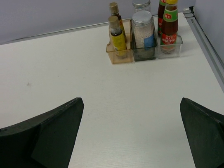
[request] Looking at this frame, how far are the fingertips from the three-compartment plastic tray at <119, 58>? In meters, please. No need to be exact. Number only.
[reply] 0.40
